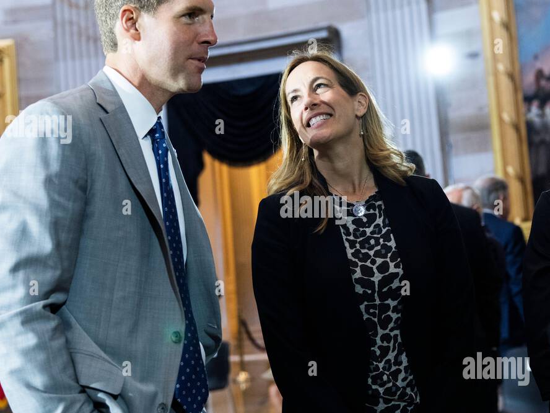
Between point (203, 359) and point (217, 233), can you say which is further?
point (217, 233)

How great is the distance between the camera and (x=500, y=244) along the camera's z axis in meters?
4.79

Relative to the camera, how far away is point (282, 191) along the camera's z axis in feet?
7.42

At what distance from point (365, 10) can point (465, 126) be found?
2003mm

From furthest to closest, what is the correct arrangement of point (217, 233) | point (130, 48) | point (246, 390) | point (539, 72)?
1. point (217, 233)
2. point (246, 390)
3. point (539, 72)
4. point (130, 48)

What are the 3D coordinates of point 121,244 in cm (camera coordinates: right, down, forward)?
(-37, 9, 184)

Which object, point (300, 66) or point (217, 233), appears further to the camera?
point (217, 233)

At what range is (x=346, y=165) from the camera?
90.6 inches

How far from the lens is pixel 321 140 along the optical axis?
2.25 m

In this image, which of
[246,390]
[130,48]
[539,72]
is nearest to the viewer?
[130,48]

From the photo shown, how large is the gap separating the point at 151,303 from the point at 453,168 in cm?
736

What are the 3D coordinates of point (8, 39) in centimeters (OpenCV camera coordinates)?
(-366, -228, 1064)

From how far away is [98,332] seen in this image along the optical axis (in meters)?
1.78

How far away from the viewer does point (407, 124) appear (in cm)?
871

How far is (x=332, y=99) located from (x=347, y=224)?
1.25 feet

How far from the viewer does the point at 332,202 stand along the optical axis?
88.1 inches

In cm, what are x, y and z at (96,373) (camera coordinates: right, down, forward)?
(-40, 37, 170)

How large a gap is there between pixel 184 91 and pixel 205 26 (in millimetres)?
184

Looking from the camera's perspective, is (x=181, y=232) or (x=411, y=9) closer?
(x=181, y=232)

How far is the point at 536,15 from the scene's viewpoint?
8.31 metres

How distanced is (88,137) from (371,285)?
0.86m

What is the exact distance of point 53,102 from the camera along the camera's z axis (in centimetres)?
186

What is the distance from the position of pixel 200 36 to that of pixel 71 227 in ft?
2.09
